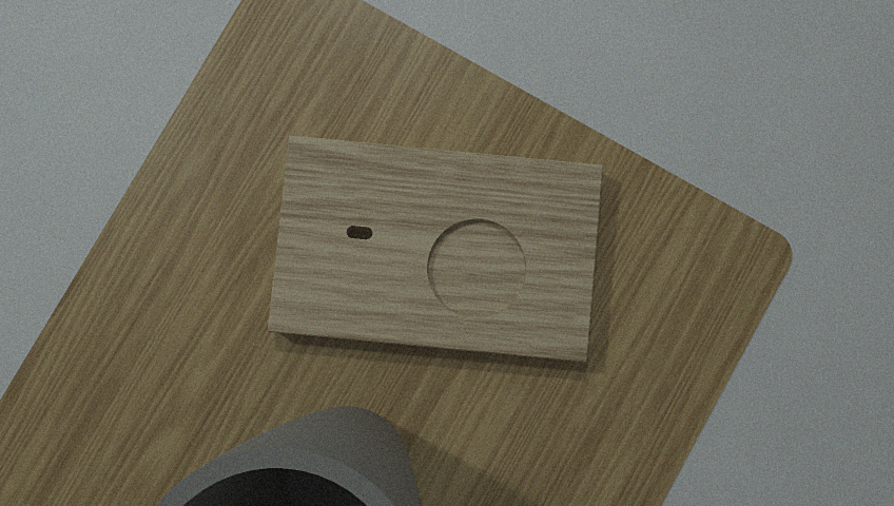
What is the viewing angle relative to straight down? 3°
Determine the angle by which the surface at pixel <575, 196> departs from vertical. 90°
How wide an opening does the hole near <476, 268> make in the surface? 4 cm
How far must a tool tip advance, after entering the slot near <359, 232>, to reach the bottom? 1 cm
